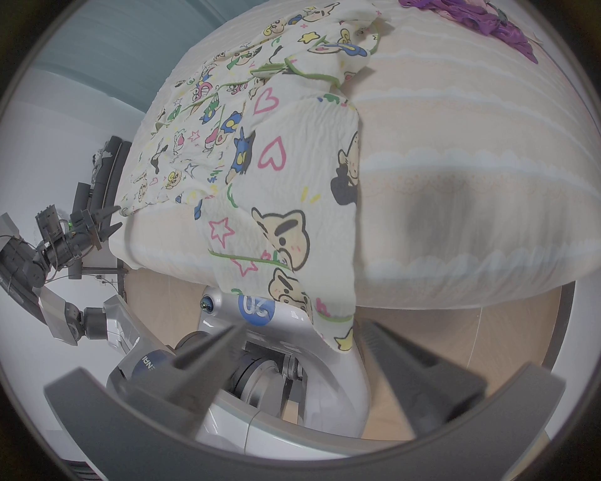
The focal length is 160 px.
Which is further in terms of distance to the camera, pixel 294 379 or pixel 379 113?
pixel 294 379

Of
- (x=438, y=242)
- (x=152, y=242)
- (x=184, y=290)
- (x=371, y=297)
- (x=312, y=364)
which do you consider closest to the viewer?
(x=438, y=242)

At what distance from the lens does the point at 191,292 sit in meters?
0.787

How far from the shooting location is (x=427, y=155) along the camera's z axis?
9.0cm

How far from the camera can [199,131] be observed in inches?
7.42

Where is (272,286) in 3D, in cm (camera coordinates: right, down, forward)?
(-2.3, 3.7, 13.0)

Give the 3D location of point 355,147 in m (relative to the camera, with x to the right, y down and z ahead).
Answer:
(0.041, -0.069, 0.106)

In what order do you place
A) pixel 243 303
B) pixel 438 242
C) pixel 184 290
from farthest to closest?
1. pixel 184 290
2. pixel 243 303
3. pixel 438 242

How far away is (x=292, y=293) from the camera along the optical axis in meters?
0.124

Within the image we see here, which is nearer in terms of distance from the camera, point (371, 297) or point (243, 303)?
point (371, 297)

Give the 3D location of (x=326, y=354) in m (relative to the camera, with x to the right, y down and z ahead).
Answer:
(0.052, 0.223, 0.276)

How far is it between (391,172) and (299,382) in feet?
1.669

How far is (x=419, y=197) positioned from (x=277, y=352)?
1.398 ft

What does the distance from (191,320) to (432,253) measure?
1105 mm

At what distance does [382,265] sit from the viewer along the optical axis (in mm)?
99

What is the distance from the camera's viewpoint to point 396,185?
98mm

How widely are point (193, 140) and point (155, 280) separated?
51.26 inches

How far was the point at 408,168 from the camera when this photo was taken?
0.095 meters

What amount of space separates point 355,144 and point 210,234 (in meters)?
0.157

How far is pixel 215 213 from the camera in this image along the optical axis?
15.4 cm

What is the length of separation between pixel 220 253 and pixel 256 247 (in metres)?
0.045

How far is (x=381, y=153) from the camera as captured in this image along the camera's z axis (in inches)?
4.06

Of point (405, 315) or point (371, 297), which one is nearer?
point (371, 297)
